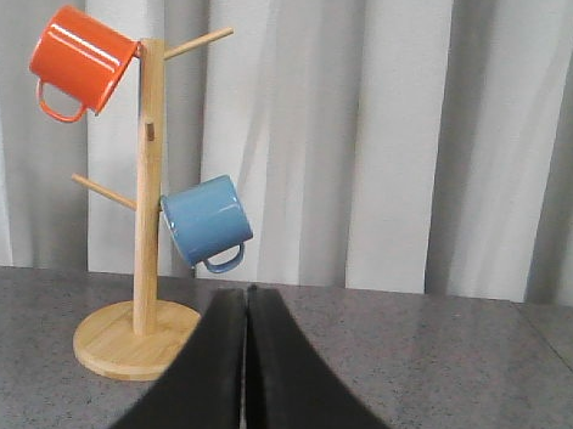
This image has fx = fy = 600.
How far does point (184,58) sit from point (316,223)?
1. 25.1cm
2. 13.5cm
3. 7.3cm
1
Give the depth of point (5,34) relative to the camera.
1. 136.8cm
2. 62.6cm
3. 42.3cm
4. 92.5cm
2
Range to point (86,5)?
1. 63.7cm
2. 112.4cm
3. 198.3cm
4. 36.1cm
1
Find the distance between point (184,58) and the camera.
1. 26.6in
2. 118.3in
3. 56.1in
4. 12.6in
1
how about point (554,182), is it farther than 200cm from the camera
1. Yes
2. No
2
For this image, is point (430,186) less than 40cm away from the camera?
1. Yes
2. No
2
